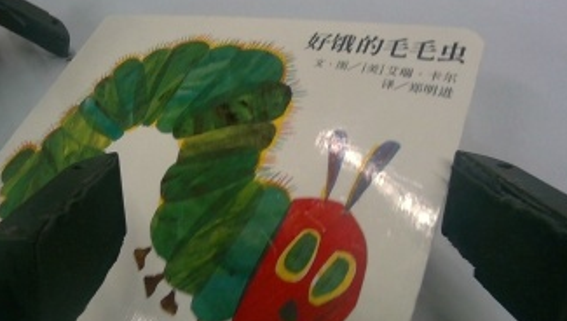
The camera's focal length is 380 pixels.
Input: What is the distance between the camera and the point at (238, 299) (metres)? Leave out the unit.
Output: 0.094
Input: From this vantage point, how far off is the book at pixel (229, 149) (metres)? Leave out the unit.
Output: 0.121
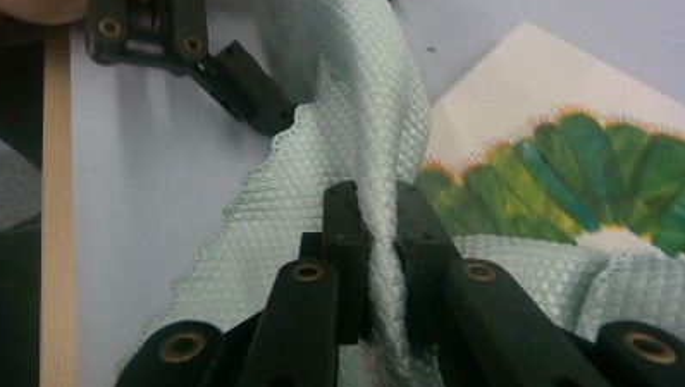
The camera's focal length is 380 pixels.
Input: What is the distance between the camera and the cloth at pixel (360, 147) (metres)? Leave out the unit.
Output: 0.094
Input: From this vantage point, how far off is the point at (388, 379) (metres)? Leave out the unit.
Output: 0.080
